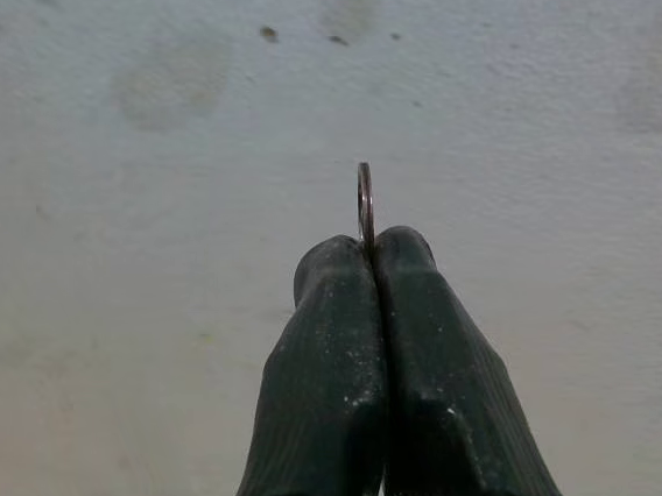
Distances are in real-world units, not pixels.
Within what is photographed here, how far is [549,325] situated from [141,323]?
30.0 centimetres

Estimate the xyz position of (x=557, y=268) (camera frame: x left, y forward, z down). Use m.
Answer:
(-0.130, 0.270, 0.011)

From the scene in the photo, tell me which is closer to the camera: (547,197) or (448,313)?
(448,313)

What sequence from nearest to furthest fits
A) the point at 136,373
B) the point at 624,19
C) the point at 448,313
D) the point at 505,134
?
the point at 448,313 < the point at 624,19 < the point at 505,134 < the point at 136,373

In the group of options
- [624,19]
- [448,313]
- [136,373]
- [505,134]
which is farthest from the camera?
[136,373]

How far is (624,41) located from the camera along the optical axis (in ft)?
0.675

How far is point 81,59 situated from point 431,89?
0.203m

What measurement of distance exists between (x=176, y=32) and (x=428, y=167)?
155mm

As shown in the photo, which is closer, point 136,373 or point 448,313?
point 448,313

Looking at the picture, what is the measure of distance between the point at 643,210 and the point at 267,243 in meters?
0.216

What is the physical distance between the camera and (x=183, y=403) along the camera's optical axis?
0.421 m

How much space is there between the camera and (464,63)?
22.7cm

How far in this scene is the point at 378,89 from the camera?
9.59 inches

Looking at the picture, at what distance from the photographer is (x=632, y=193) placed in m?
0.239

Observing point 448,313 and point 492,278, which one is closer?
point 448,313

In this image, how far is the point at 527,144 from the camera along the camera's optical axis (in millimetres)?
239

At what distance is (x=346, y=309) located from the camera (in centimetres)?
6.9

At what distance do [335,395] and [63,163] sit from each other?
32.3 centimetres

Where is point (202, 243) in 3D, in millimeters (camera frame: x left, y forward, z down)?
(88, 323, -3)

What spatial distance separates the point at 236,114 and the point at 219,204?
0.061 meters

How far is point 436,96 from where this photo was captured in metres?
0.238

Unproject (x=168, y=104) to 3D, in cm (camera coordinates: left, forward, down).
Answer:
(9.6, 27.5, -8.5)

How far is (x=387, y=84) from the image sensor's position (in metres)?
0.241
